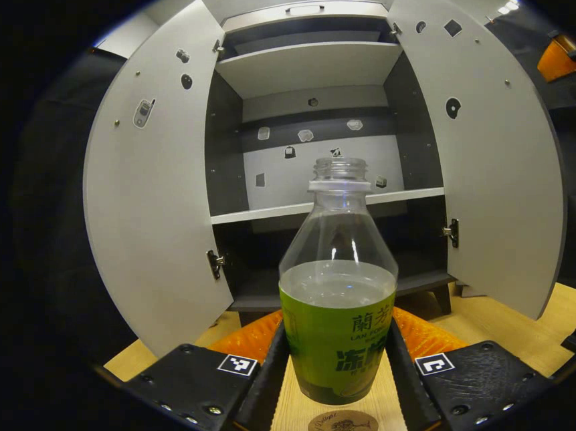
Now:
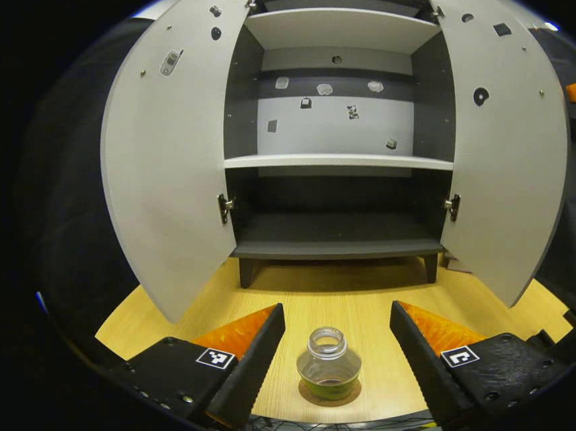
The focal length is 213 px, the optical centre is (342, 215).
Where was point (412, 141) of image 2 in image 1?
[401, 176]
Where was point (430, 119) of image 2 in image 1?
[414, 149]
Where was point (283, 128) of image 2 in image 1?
[271, 181]
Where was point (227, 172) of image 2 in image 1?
[215, 227]
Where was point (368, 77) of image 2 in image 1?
[346, 116]
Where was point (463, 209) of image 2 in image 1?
[463, 232]
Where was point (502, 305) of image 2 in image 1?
[528, 319]
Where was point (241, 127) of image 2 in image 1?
[228, 182]
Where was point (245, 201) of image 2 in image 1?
[241, 259]
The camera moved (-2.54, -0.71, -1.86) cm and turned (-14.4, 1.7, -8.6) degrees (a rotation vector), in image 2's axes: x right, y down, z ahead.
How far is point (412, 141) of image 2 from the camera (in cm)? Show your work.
Match in image 1: (401, 176)
Lens distortion: too large to triangulate
Depth by eye ≈ 63.1 cm
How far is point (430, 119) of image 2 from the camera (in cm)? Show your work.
Match in image 1: (414, 149)
Lens distortion: too large to triangulate
Depth by eye ≈ 49.2 cm
